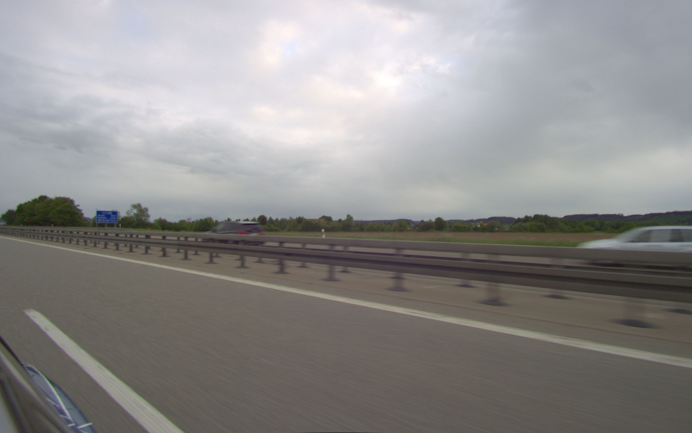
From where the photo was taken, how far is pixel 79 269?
36.9 feet

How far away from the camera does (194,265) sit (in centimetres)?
1186

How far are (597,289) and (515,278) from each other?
1.10 m

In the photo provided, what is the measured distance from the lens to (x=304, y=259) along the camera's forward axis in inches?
365

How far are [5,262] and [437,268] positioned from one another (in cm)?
1602

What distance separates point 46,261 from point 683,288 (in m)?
18.1

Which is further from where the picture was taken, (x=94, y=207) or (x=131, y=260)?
(x=94, y=207)

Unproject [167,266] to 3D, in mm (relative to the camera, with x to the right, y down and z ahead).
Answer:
(-5567, 1607, 11533)

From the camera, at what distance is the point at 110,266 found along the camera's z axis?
12100 mm

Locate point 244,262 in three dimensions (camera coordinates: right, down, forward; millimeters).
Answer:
(-3827, 1815, 14312)

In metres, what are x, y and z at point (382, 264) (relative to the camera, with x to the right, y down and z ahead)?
(0.88, 1.02, 7.62)

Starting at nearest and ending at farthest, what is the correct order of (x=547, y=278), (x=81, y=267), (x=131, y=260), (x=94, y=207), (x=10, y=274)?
(x=547, y=278) < (x=10, y=274) < (x=81, y=267) < (x=131, y=260) < (x=94, y=207)

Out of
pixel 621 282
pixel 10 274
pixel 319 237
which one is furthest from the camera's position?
pixel 10 274

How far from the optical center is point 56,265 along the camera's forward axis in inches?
486

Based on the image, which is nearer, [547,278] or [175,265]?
[547,278]

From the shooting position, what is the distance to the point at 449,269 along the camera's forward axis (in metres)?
6.66

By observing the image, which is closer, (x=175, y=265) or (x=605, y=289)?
(x=605, y=289)

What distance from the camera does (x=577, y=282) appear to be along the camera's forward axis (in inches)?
209

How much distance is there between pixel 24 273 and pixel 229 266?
225 inches

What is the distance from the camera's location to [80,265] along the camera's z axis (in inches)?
490

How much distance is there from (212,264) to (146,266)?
2.03 m

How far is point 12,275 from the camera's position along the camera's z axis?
1020cm

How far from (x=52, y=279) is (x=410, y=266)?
9119 millimetres
